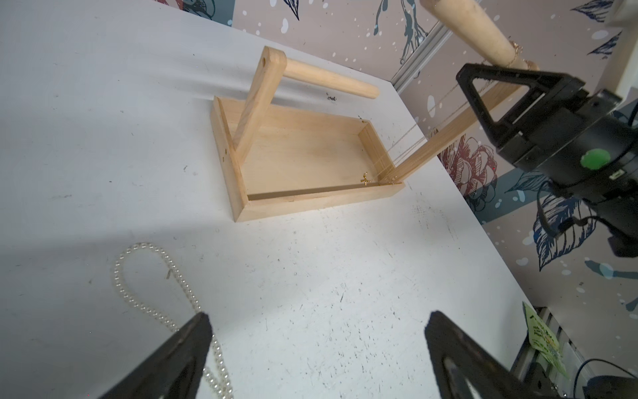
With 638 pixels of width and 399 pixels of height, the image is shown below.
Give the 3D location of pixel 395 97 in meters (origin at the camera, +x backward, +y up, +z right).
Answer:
(-0.710, 0.288, 0.248)

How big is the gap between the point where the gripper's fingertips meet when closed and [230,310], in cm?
15.3

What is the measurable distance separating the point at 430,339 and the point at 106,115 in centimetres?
34.0

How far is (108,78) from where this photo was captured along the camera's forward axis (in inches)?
10.31

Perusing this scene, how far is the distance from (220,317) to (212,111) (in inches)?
9.07

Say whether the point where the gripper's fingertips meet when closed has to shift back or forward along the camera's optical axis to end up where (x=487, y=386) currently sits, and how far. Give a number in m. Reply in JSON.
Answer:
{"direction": "back", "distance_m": 0.032}

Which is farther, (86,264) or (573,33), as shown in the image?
(573,33)

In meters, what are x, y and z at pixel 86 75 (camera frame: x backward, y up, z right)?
(-0.251, 0.126, -0.259)

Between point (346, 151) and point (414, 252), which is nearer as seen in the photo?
point (414, 252)

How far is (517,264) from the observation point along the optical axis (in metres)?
0.582

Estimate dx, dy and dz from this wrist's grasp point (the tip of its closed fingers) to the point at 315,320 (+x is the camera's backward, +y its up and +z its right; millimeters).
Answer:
(-155, -80, -2)

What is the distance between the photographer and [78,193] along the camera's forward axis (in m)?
0.198

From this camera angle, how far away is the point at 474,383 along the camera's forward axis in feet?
0.225

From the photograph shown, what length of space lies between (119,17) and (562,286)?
971 mm

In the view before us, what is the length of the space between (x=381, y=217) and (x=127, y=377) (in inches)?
14.55

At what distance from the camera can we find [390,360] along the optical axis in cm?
27.2

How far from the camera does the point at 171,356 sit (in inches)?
2.79

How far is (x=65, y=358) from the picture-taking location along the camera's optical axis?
0.152 m

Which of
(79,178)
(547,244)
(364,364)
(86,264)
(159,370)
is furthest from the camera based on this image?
(547,244)

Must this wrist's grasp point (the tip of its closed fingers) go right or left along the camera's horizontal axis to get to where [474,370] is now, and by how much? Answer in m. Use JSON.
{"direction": "right", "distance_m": 0.047}

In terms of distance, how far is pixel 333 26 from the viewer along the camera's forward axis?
0.556 meters

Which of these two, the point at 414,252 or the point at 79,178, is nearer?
the point at 79,178

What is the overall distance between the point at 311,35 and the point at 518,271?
2.534 ft

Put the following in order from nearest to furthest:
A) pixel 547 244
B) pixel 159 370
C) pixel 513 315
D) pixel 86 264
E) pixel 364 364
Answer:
pixel 159 370 → pixel 86 264 → pixel 364 364 → pixel 513 315 → pixel 547 244

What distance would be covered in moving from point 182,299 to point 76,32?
327mm

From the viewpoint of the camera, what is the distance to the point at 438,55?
2.274ft

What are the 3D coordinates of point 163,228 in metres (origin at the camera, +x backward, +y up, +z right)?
(-0.217, -0.031, -0.149)
